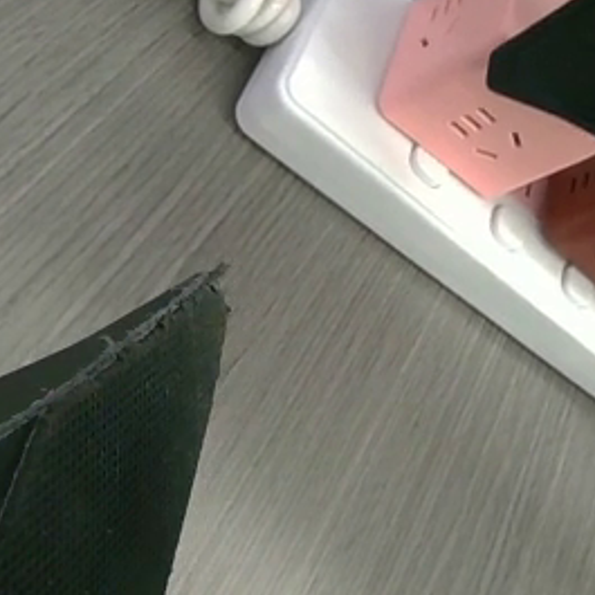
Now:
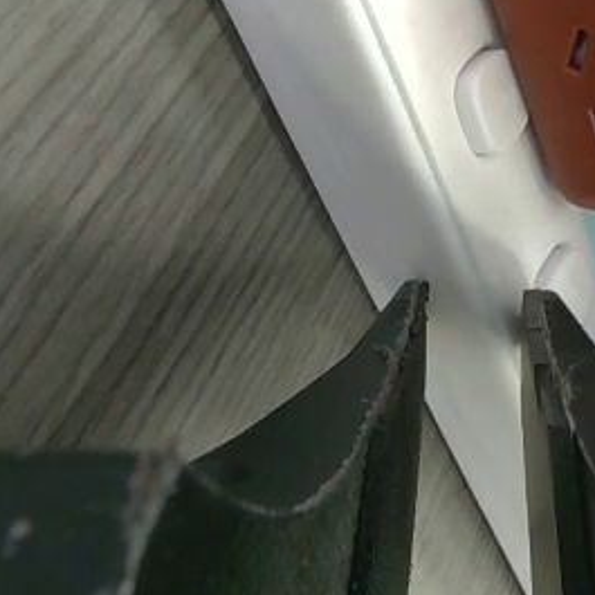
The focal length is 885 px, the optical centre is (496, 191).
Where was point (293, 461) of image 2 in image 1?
on the gripper
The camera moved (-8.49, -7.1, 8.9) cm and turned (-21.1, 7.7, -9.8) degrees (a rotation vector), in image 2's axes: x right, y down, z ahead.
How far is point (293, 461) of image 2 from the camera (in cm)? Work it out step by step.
In image 1: it moves with the camera, so can't triangulate
Depth ≈ 7.5 cm
